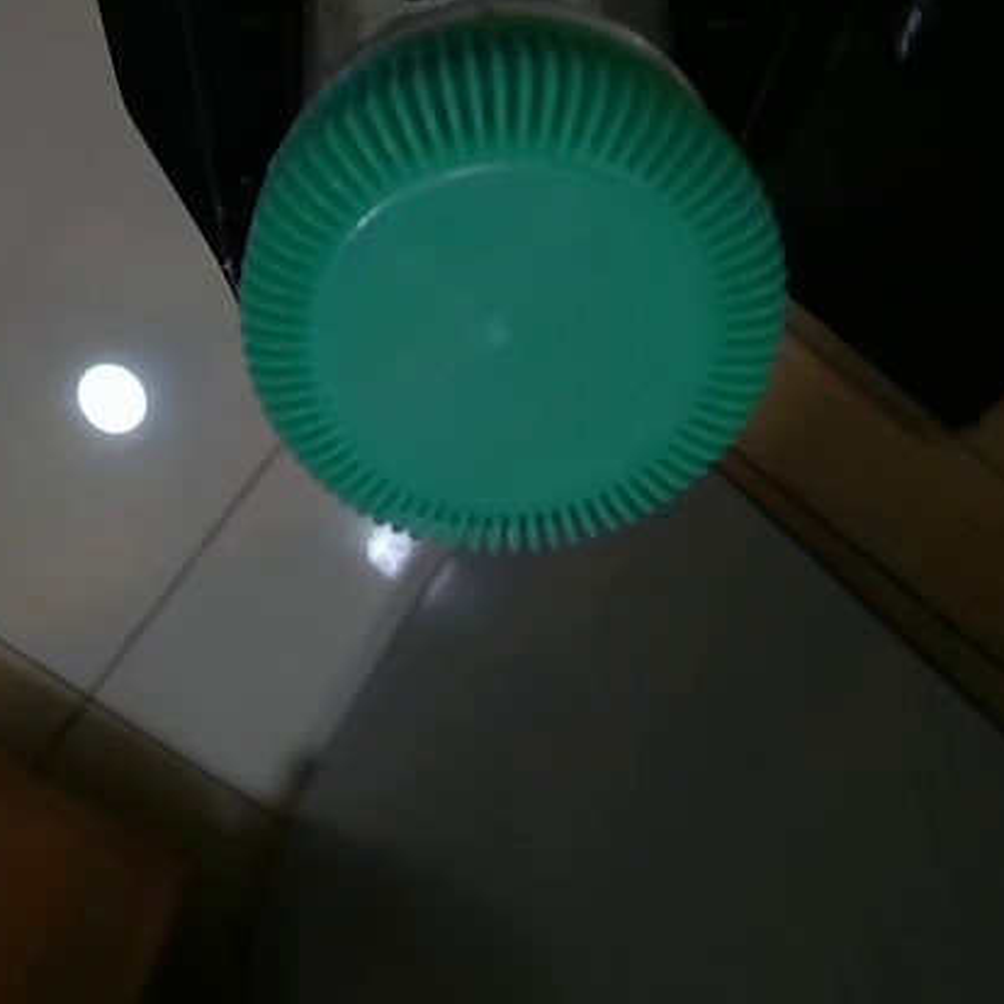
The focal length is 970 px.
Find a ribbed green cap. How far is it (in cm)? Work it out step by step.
Pixel: (516, 285)
Opposite edges: (290, 445), (721, 131)
Span in pixels = √((721 − 290)² + (445 − 131)²) = 533 px
True span ≈ 3.4 cm
Distance = focal length × true span ÷ span in pixels = 970 × 3.4 ÷ 533 = 6.2 cm
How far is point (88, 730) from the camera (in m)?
0.767
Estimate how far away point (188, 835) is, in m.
0.797
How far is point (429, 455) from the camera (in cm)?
6.6
